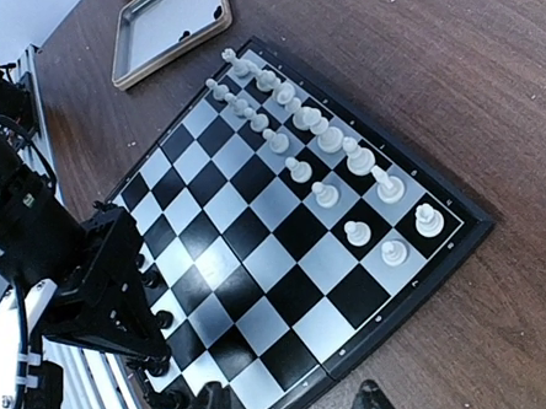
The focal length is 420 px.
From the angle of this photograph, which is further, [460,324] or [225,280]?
[225,280]

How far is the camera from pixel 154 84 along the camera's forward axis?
460mm

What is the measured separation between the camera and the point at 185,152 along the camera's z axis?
373 millimetres

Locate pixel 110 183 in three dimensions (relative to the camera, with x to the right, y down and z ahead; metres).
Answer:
(-0.181, -0.022, 0.441)

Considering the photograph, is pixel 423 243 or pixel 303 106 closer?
pixel 423 243

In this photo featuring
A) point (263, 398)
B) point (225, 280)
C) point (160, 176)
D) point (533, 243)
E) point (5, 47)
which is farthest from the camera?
point (5, 47)

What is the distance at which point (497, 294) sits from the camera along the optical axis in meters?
0.231

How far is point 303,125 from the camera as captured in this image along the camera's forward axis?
31.2 cm

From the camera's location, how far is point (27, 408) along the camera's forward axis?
0.164 metres

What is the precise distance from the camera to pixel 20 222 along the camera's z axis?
188mm

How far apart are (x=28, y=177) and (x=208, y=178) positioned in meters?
0.169

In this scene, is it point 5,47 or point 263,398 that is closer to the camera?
point 263,398

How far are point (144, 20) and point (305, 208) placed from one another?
39.9 centimetres

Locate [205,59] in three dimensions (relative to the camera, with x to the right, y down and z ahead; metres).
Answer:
(-0.073, -0.156, 0.429)

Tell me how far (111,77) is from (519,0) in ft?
1.601

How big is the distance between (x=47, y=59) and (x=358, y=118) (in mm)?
639

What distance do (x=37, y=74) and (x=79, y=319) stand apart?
64.1 centimetres

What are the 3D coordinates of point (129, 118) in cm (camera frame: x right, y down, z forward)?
(-16.8, -9.9, 46.2)

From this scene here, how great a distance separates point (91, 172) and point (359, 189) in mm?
334

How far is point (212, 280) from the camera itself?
315 mm

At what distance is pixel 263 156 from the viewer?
1.079 feet

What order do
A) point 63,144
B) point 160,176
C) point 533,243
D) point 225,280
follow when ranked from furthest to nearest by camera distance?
point 63,144 → point 160,176 → point 225,280 → point 533,243

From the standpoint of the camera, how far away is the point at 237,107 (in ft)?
1.155
